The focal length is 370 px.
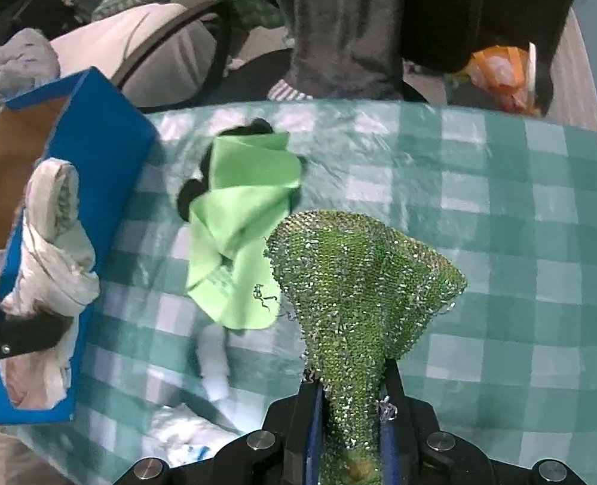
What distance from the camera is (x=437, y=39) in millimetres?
418

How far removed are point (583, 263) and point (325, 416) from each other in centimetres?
22.0

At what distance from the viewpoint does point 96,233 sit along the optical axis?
309 millimetres

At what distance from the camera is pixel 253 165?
0.27 metres

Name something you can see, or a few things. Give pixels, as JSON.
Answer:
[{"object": "green glitter mesh", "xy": [366, 281]}]

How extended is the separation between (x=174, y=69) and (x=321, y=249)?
3.978 ft

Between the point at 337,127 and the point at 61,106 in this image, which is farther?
the point at 61,106

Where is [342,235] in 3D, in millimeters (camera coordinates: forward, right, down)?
(114, 13, -2)

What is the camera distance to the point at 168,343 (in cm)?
27.5

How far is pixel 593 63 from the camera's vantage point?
0.53 metres

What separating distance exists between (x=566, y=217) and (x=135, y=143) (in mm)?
384

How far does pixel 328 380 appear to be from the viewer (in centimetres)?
10.3

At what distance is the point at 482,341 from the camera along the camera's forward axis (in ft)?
0.69

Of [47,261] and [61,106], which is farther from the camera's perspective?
[61,106]

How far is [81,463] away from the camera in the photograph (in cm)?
26.5

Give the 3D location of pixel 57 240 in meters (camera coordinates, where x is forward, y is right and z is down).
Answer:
(0.170, -0.132, -0.005)

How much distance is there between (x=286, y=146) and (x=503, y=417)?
25.2 centimetres
